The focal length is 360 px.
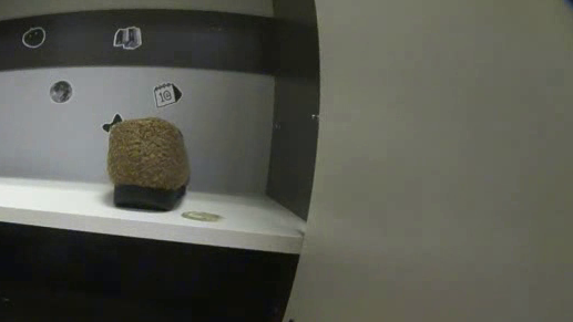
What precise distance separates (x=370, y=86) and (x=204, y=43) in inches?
15.48

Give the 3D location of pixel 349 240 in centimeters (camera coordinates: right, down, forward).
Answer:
(4.0, 5.0, 20.8)

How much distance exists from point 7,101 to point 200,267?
1.495 feet

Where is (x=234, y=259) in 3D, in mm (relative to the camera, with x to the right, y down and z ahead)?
(-79, 178, 542)

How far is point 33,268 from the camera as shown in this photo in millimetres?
453

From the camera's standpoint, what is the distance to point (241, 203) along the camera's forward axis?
0.42 meters

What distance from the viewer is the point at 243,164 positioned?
0.54 m

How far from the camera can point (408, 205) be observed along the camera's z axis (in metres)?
0.16

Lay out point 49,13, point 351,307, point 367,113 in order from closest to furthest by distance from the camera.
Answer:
point 351,307 < point 367,113 < point 49,13

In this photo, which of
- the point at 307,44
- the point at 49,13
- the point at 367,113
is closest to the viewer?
the point at 367,113

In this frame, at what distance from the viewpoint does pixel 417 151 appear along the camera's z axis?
0.16 metres

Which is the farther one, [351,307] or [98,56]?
[98,56]

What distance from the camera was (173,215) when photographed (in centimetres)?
27.9

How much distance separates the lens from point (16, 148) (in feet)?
1.46

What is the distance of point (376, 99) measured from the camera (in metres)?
0.20

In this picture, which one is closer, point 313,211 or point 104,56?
point 313,211

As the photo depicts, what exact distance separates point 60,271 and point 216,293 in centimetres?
27.2

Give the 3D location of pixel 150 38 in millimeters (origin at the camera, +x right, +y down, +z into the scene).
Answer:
(-190, -228, 505)

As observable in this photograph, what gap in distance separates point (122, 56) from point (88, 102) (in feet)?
0.33

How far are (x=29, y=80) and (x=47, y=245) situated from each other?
0.33 meters

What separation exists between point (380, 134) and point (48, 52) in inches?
20.86

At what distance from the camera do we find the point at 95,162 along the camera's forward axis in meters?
0.48

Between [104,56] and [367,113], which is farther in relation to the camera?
[104,56]
